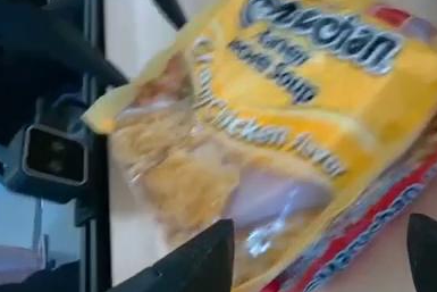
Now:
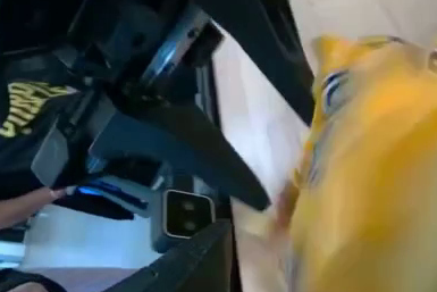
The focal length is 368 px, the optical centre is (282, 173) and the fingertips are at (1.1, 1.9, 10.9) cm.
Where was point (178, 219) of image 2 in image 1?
[43, 156]
